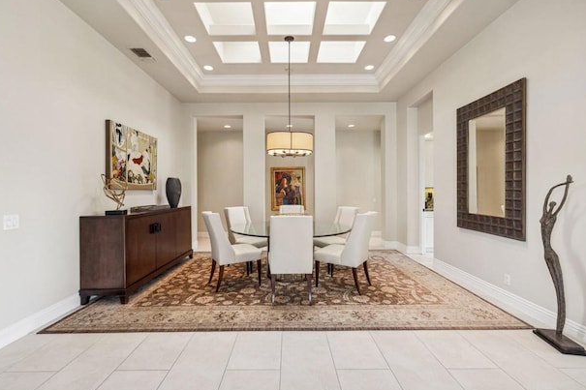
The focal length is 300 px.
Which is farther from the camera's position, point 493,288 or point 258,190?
point 258,190

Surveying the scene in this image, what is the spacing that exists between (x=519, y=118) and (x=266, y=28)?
2.94 metres

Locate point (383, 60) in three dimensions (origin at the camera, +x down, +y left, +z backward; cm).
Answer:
(-210, -140, -460)

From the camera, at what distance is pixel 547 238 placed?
7.27 feet

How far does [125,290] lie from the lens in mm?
2949

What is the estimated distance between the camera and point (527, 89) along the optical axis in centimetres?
274

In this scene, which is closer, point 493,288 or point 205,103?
point 493,288

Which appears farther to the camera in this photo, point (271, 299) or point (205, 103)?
point (205, 103)

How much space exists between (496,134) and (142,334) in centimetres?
388

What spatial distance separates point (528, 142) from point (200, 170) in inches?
269

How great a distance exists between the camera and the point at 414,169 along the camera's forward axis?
214 inches

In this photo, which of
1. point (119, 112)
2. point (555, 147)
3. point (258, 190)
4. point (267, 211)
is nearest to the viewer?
point (555, 147)

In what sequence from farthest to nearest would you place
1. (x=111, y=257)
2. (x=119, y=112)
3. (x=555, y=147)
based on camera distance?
(x=119, y=112)
(x=111, y=257)
(x=555, y=147)

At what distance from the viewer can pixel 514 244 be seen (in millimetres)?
2901

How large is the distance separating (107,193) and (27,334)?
1559mm

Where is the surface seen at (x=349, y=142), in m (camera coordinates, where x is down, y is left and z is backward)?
(-1.36, -1.46, -7.68)

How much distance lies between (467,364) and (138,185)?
4.07 metres

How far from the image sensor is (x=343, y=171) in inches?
303

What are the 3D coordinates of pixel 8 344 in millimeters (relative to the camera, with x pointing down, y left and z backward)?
(1122, 2144, -2207)

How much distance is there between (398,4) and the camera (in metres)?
3.18

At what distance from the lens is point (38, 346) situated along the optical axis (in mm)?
2184

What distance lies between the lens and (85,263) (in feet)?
9.67

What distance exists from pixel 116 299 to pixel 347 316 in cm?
240
